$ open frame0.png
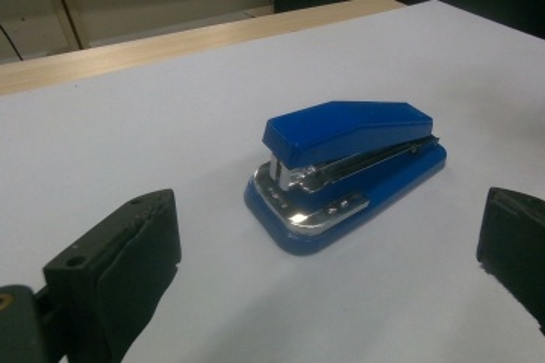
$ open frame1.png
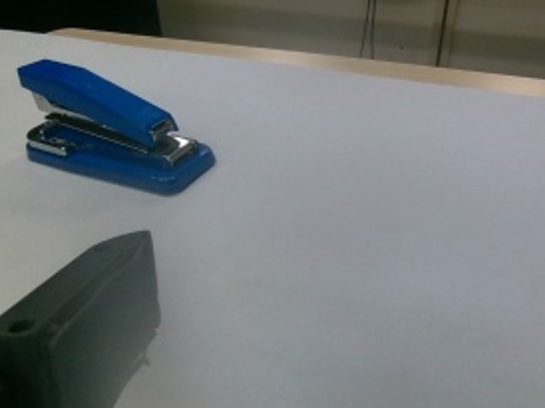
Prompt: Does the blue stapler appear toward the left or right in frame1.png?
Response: Left.

